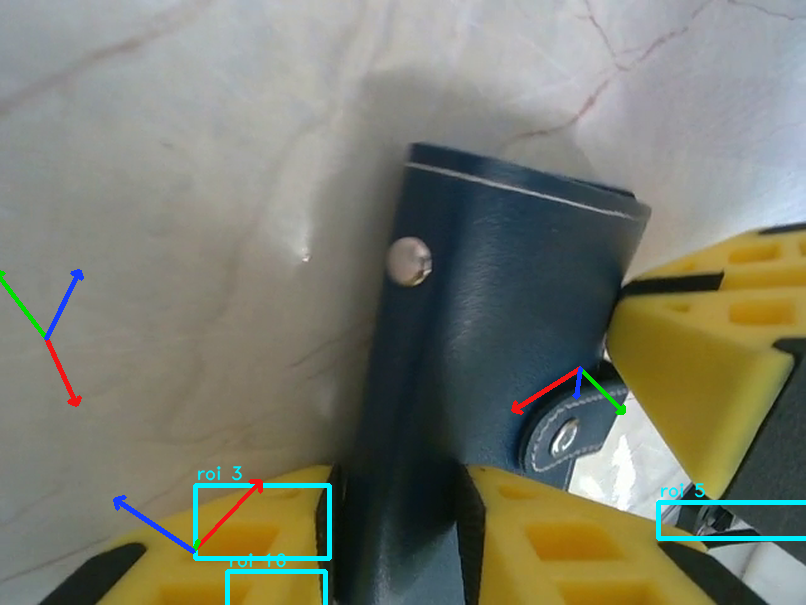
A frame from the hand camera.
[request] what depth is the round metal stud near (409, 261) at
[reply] Approximately 69 millimeters.
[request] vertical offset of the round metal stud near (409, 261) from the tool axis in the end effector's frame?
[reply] 47 millimeters up.
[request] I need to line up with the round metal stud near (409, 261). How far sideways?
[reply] 1 millimeter right.
